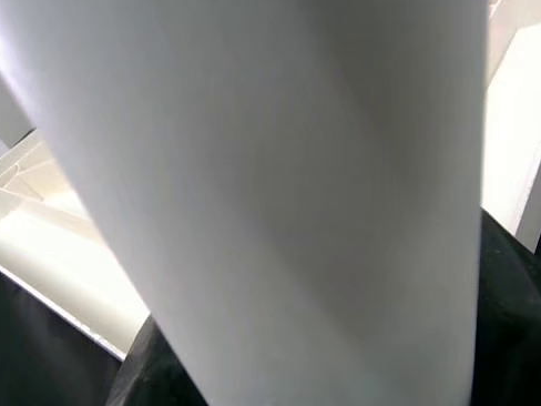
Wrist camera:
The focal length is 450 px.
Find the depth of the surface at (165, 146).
5.1 centimetres
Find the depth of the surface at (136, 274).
6.4 centimetres
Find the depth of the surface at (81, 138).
5.3 centimetres
